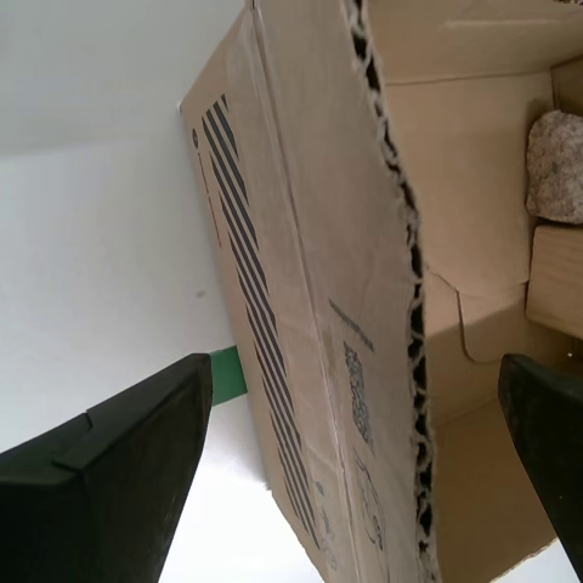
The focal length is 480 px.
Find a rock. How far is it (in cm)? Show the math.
Pixel: (571, 158)
Edges: (565, 221), (576, 115)
Apparent size = sqrt((576 - 565)**2 + (221 - 115)**2) = 107 px
Real size ~ 6.1 cm
Depth = focal length * real size / apparent size = 480 * 6.1 / 107 = 27.4 cm
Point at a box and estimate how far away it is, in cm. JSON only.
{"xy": [398, 480], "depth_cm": 6.6}
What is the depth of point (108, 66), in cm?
19.8
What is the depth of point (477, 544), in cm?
18.9
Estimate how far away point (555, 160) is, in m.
0.272
